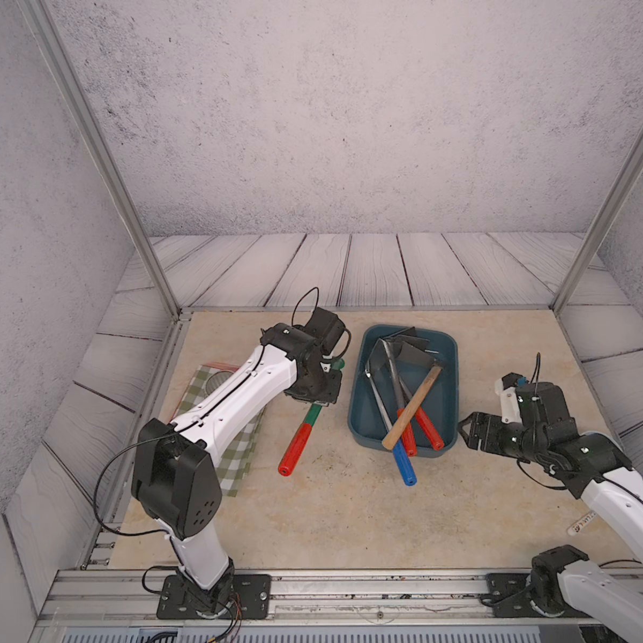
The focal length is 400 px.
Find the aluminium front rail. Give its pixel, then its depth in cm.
(402, 605), 74.0 cm
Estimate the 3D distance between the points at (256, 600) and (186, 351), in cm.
66.3
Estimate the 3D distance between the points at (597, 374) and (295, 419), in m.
0.805
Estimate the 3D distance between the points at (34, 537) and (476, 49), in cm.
120.1
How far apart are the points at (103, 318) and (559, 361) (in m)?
1.158
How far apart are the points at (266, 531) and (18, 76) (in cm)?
93.4
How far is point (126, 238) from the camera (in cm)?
102.3
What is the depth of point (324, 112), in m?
0.857
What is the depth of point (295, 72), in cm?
79.9
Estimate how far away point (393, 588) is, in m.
0.761
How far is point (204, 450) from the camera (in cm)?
46.1
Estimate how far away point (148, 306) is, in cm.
113.7
